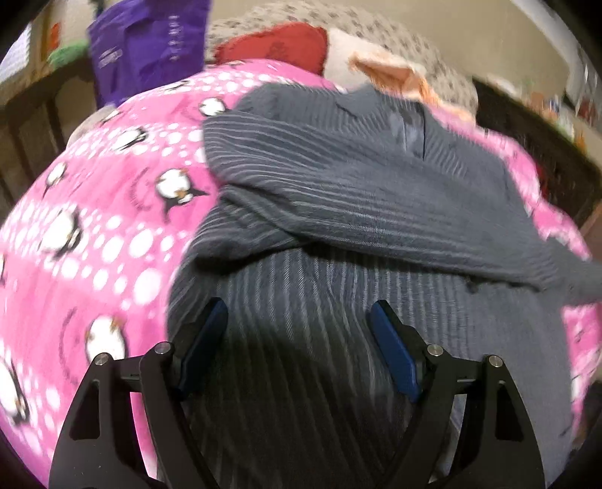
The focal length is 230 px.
- Guess how far the surface at (186, 205) is from the lens. Report lengths in millimetres. Just the number.
= 157
- Guess how far the surface at (438, 310) is from the lens. Report lengths in millimetres. Just the number.
= 118
- Guess how far the surface at (260, 245) is from the lens. Report lengths in millimetres. Just the number.
= 121
